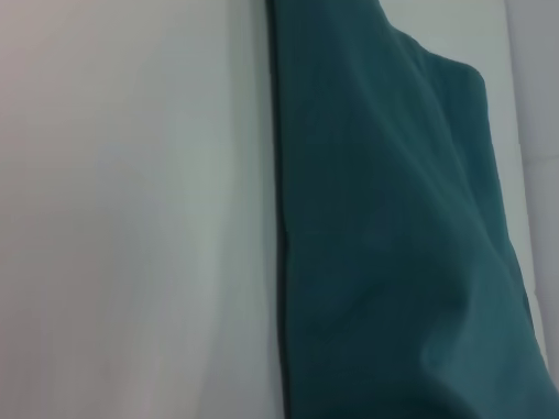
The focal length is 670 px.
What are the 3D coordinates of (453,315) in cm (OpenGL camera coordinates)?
(5.4, -3.3, -20.7)

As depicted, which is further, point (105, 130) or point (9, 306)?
point (105, 130)

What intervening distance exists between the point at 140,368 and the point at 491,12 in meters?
0.837

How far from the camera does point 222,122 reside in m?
0.213

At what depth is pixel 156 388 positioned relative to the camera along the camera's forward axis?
0.538 feet

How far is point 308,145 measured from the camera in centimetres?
23.4

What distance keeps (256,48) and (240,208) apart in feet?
0.216

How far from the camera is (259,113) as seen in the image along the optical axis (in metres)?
0.235

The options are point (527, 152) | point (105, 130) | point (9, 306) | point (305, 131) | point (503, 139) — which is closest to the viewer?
point (9, 306)

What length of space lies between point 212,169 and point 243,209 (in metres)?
0.019

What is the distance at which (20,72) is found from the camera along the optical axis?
0.469 ft

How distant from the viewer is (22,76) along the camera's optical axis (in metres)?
0.143

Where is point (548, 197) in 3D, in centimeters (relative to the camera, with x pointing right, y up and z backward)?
(35.6, 1.6, -88.2)

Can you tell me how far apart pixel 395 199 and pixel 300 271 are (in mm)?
40

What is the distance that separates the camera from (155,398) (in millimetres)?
163

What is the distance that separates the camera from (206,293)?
18.9 centimetres

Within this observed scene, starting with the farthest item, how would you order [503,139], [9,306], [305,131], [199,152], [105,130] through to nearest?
[503,139]
[305,131]
[199,152]
[105,130]
[9,306]

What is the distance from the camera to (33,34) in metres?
0.148

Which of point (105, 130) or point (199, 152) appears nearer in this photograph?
point (105, 130)

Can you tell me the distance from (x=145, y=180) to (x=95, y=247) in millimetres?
26

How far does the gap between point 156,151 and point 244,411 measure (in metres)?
0.079

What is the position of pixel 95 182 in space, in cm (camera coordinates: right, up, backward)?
(-4.3, 0.6, -15.7)

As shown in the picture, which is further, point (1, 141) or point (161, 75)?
point (161, 75)
